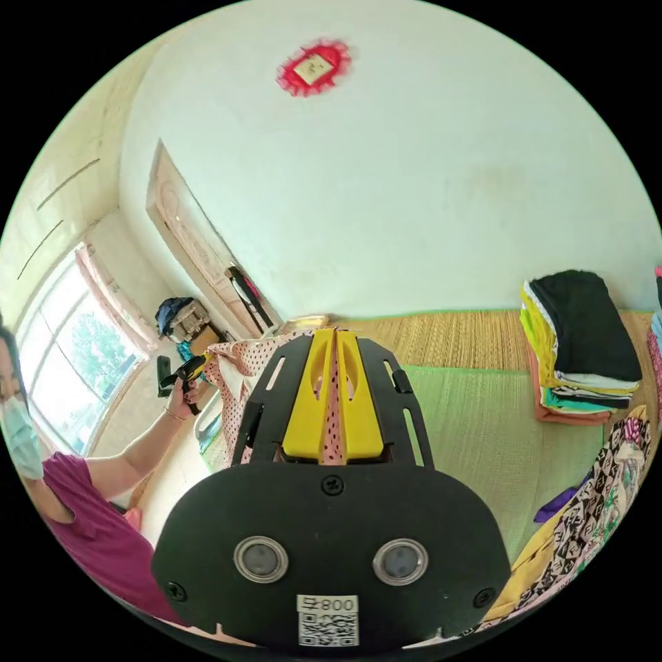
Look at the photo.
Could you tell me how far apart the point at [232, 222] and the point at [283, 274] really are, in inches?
19.5
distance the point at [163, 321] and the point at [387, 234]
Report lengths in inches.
97.0
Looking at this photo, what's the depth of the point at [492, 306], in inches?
24.8
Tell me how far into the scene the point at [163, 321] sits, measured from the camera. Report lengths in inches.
69.9
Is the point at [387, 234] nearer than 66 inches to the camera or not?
yes
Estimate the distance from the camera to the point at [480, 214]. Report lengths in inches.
17.8
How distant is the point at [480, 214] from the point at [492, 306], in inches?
14.8
